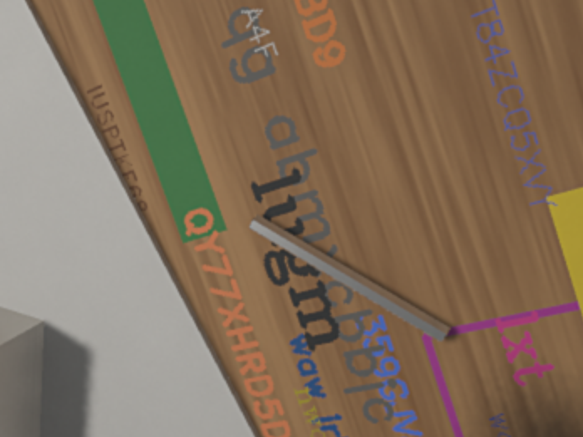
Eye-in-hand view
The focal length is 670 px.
[INFO] camera proximity the spot at (37, 245) vs the spot at (409, 176): the spot at (409, 176)
[INFO] the spot at (367, 81) z distance from camera: 15.3 cm
[INFO] the spot at (123, 146) distance to camera: 17.6 cm
[INFO] the spot at (409, 176) / the spot at (459, 109) distance: 1.8 cm
